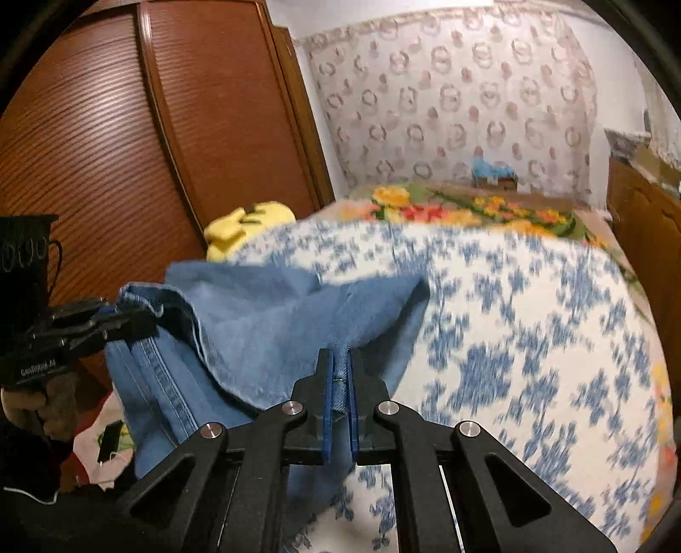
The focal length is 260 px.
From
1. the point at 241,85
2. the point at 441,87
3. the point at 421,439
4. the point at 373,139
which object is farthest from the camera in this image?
the point at 373,139

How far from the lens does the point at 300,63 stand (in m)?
1.60

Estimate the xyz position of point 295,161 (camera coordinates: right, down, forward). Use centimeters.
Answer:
(-20.0, -61.1, 114.3)

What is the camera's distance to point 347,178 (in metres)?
2.22

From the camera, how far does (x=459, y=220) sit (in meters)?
0.96

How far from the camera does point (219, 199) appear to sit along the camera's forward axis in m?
0.84

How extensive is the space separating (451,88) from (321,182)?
4.024 feet

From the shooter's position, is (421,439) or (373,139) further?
(373,139)

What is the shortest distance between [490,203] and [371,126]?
1241mm

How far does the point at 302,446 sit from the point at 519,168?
7.131ft

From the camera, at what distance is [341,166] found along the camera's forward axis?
2171 mm

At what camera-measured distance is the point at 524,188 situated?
155.3 cm

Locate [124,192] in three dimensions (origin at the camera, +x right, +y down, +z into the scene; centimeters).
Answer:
(-60.2, -28.3, 54.1)

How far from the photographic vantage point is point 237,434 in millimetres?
73

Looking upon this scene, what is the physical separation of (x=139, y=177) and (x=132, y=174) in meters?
0.03

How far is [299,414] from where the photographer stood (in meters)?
0.08

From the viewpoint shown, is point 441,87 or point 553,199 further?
point 441,87
